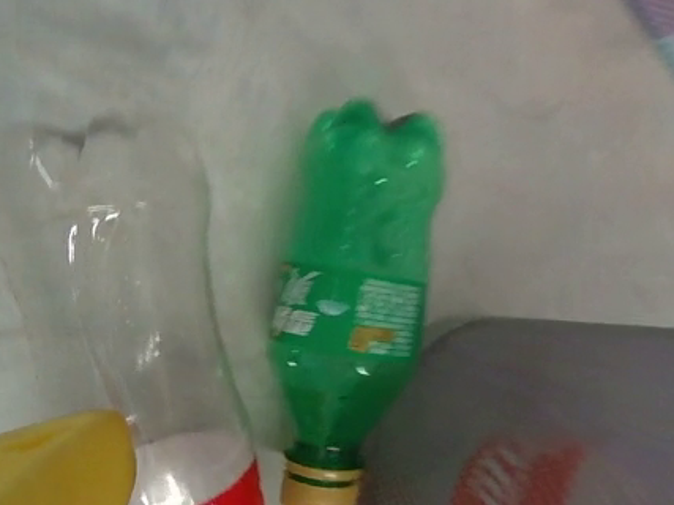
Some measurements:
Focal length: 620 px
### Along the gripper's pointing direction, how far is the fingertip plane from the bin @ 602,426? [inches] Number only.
3.5

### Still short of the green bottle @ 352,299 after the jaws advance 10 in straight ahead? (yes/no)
no

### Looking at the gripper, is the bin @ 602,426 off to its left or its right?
right

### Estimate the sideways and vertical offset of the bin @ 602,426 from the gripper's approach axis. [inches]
right 2.4, down 3.4

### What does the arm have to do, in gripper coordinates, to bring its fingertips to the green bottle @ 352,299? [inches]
left 1.0, down 2.3, forward 4.9

